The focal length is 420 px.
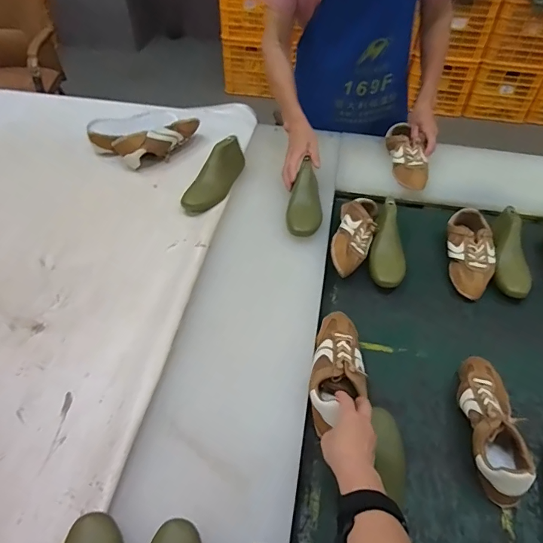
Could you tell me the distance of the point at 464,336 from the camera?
764 millimetres

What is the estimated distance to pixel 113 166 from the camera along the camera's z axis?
1.07 meters

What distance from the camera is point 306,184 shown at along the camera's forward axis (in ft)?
3.00

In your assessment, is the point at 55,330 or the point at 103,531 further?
the point at 55,330

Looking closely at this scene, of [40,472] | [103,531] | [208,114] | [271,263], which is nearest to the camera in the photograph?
[103,531]

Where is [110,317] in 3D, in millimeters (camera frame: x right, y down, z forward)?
(-276, 80, 738)

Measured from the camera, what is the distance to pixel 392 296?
0.85 metres

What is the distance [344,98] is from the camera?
110.2cm

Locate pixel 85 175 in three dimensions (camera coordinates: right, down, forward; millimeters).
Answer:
(-453, -235, 1049)

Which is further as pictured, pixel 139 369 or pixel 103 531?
pixel 139 369

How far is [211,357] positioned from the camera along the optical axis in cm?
67.3

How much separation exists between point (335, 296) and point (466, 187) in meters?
0.44

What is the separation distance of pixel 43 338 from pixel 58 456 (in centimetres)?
21.4

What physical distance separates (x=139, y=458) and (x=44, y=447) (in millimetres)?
138

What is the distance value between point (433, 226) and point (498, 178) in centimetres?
18.9

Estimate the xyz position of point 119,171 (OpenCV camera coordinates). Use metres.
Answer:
(-0.374, -0.249, 1.058)

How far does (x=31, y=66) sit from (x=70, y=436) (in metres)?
1.85

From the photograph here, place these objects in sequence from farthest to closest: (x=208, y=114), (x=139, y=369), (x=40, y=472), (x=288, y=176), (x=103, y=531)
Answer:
(x=208, y=114) > (x=288, y=176) > (x=139, y=369) > (x=40, y=472) > (x=103, y=531)

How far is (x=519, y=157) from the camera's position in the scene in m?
1.04

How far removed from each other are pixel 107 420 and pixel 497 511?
1.877 ft

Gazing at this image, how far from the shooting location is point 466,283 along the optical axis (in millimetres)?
825

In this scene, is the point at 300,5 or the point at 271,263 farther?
the point at 300,5

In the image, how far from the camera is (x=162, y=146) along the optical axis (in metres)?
1.05
